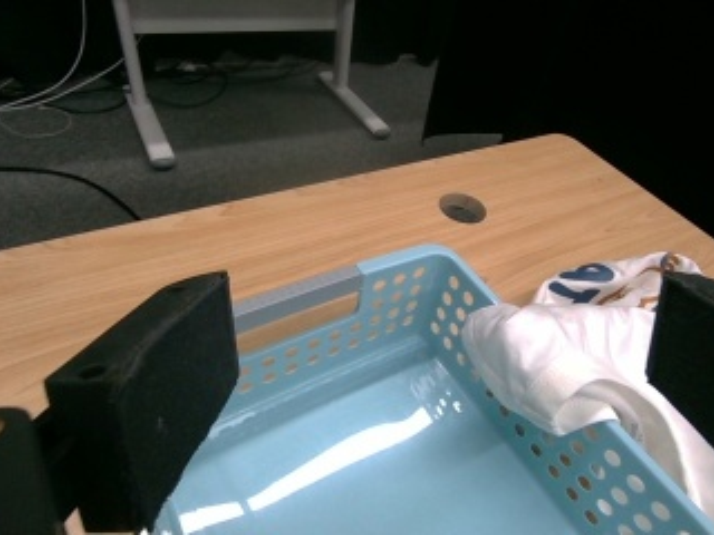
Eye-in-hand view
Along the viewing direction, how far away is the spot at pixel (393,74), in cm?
217.3
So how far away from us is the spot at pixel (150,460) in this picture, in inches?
2.7
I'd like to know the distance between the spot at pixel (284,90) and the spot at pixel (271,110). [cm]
17.5
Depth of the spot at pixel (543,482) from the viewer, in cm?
28.7
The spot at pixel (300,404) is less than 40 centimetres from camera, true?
yep
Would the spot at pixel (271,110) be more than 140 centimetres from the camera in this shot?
yep
